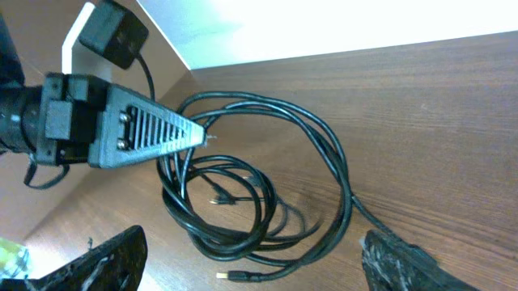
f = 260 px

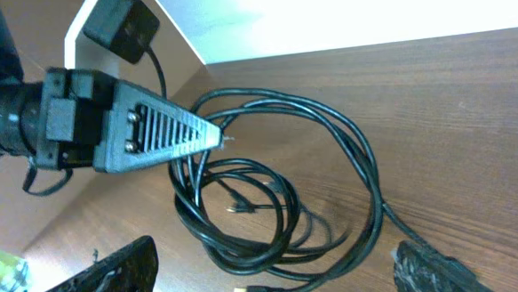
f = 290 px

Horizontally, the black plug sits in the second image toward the left.
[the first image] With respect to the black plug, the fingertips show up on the right side of the frame.
